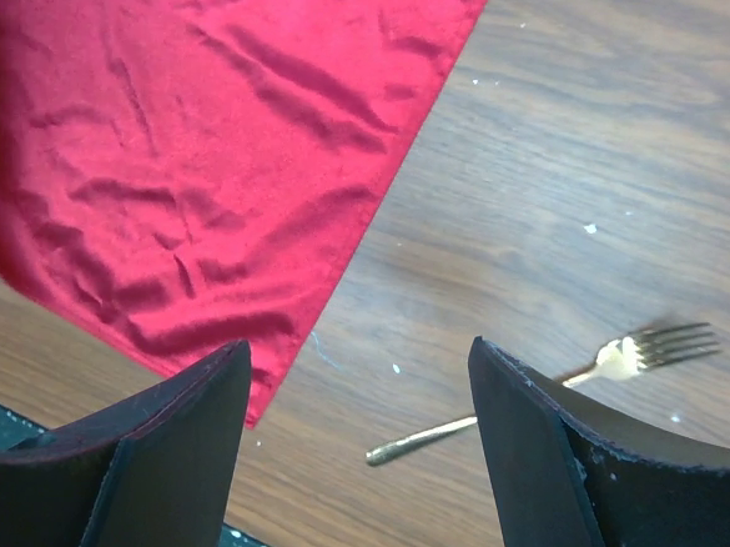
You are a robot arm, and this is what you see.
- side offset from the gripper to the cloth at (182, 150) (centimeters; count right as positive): -11
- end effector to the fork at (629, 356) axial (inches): 3
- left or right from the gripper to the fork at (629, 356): right
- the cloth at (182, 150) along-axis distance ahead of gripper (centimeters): 19
